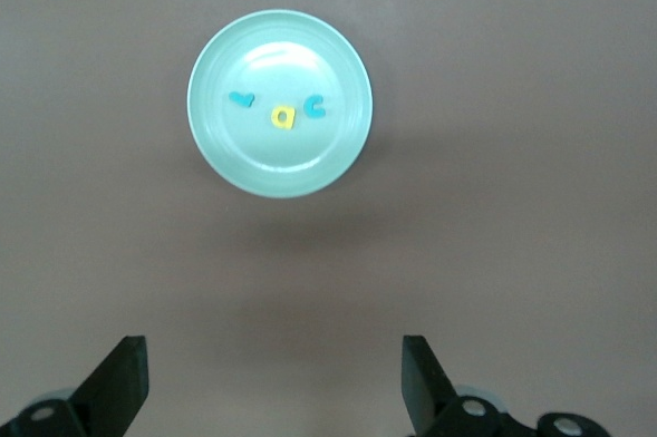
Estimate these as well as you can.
Q1. Fingertips to the green plate seen at <281, 93>: how far?
A) 106.9 cm
B) 34.8 cm
C) 19.8 cm
D) 61.0 cm
A1. B) 34.8 cm

